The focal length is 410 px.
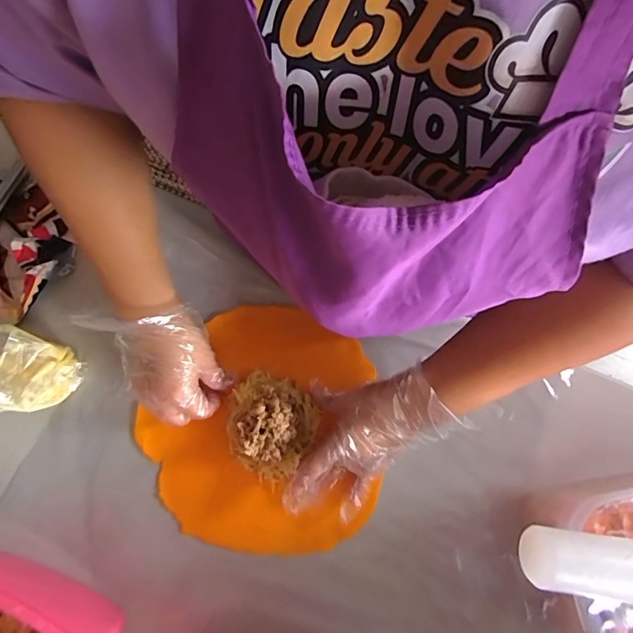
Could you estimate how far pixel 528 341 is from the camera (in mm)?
314

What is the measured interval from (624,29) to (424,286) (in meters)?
0.109

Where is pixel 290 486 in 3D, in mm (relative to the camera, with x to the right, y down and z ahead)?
(-24, 162, 381)

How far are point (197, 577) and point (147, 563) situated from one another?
0.167 ft

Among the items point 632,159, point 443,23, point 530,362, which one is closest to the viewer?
point 443,23

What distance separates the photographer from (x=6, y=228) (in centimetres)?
48.1

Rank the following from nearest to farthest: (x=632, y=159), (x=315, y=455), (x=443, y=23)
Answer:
(x=443, y=23) → (x=632, y=159) → (x=315, y=455)

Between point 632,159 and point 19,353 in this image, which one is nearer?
point 632,159

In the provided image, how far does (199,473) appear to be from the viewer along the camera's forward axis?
42.0cm

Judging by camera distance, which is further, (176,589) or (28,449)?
(28,449)

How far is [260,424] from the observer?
39.6cm

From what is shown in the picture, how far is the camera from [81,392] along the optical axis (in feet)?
1.458

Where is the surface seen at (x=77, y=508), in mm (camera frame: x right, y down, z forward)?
(-249, 200, 417)

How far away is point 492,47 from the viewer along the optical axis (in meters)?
0.132

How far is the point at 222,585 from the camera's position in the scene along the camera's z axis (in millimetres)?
396

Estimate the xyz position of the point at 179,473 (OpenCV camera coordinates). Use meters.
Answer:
(-0.144, 0.166, 0.422)

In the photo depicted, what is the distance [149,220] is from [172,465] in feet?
0.820

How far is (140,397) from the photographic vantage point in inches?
15.25

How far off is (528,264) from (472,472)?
1.031ft

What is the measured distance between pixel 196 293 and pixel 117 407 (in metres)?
0.151

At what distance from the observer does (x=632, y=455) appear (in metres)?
0.438

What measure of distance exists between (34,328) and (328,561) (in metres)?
0.413

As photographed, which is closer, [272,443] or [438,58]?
[438,58]
